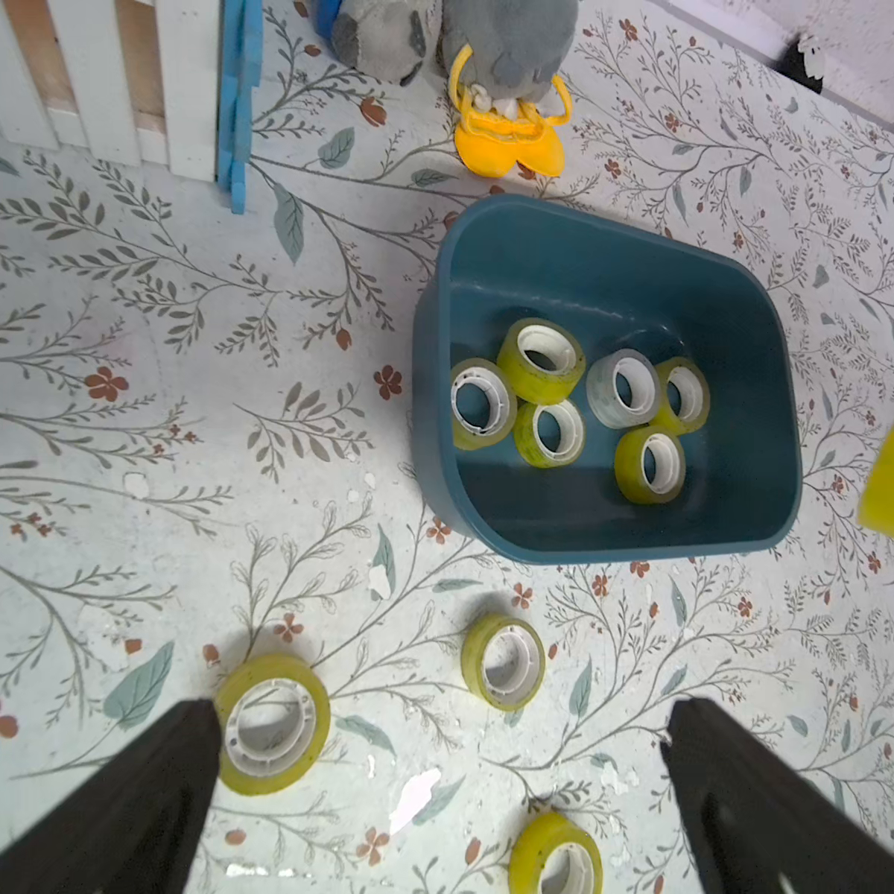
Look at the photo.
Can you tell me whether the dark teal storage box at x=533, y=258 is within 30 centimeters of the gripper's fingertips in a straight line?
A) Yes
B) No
A
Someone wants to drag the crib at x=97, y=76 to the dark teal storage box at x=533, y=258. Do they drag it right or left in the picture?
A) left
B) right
B
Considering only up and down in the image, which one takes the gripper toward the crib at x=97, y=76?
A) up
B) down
A
